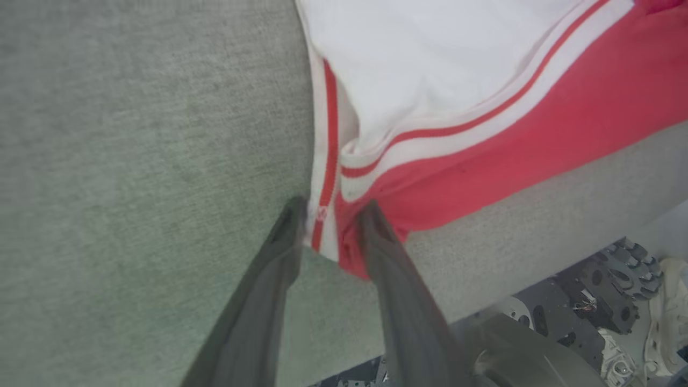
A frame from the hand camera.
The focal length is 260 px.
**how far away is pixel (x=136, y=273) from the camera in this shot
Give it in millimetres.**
Pixel (x=136, y=273) sits about 94 millimetres away.

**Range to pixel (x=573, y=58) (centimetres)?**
The depth is 12.4 centimetres.

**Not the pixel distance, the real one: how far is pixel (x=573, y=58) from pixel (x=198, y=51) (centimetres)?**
It comes to 16.9 centimetres.

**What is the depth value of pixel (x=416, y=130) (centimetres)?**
It's about 10.5 centimetres away.

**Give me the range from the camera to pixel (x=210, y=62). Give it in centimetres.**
I'd say 9.3 centimetres.

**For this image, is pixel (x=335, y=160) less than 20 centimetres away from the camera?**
Yes

